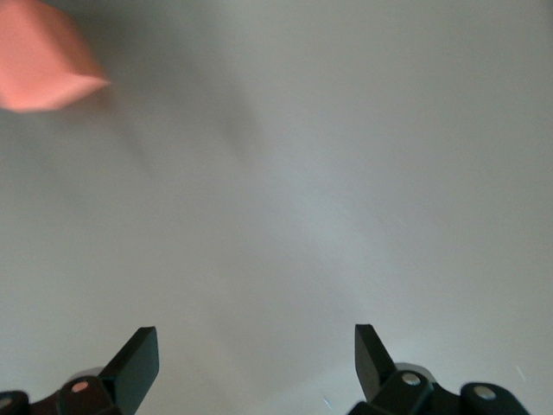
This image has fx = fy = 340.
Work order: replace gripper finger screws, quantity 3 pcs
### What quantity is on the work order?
The work order lists a quantity of 3 pcs.

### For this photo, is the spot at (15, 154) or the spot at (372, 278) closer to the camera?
The spot at (15, 154).

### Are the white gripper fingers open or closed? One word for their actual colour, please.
Black

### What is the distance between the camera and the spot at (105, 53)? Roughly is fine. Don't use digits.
Three hundred three millimetres.

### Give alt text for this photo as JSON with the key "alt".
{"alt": "Wrist camera view of a plain grey surface with a coral-coloured block at the edge and two black gripper fingers"}

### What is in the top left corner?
It is a blurry, reddish-orange block, partly cut off by the edge of the picture.

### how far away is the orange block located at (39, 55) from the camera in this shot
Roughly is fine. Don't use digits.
Two hundred forty-two millimetres.

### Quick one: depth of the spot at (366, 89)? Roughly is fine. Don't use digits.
Three hundred thirty-five millimetres.

